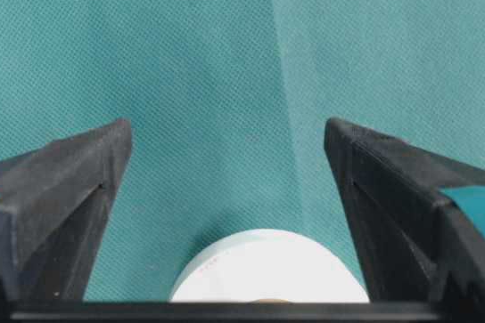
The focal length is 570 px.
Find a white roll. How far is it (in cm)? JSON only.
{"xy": [250, 265], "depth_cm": 19.2}
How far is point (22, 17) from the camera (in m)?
0.206
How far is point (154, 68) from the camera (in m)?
0.207
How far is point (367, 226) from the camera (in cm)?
13.5
